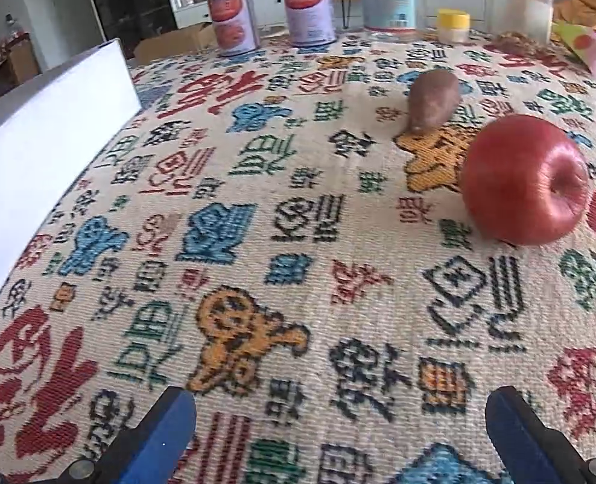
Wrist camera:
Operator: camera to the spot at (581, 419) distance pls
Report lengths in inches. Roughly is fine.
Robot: 4in
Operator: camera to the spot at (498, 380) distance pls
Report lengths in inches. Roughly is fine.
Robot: 5in
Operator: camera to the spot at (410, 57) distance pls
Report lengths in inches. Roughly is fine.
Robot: 15in
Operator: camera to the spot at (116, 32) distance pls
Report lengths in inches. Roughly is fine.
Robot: 108in
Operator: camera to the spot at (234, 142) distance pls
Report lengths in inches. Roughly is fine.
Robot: 12in
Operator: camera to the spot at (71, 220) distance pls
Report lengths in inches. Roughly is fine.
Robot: 11in
